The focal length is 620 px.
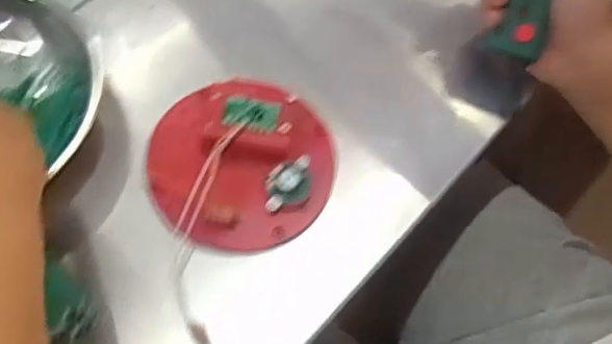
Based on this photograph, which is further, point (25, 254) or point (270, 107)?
point (270, 107)

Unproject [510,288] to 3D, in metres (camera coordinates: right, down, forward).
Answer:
(0.167, 0.095, 0.503)

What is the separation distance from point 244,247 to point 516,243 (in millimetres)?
250

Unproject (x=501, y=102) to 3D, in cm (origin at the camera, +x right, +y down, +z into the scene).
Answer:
(13.9, -4.9, 44.1)

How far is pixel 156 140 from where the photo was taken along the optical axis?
1.367ft

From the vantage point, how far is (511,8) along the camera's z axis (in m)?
0.416

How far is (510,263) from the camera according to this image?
510 mm

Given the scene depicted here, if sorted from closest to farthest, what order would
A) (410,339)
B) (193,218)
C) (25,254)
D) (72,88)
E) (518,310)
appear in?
(25,254), (193,218), (72,88), (518,310), (410,339)

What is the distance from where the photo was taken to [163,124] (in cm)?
42.0

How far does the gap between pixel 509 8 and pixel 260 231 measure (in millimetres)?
224

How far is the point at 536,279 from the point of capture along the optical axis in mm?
502

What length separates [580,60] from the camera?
409mm

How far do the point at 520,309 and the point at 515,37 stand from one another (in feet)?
0.716

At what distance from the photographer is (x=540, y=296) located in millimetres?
497

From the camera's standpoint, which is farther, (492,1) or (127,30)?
(127,30)

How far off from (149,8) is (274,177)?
183mm

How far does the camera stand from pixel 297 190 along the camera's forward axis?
0.397m

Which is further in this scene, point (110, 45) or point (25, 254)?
point (110, 45)

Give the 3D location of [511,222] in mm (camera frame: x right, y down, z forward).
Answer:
(176, 43, 529)

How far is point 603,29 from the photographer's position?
15.90 inches

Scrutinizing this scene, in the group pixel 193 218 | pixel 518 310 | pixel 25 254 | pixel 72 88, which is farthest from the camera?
pixel 518 310

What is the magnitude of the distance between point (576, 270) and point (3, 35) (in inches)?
18.87

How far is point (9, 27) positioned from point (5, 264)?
226 mm
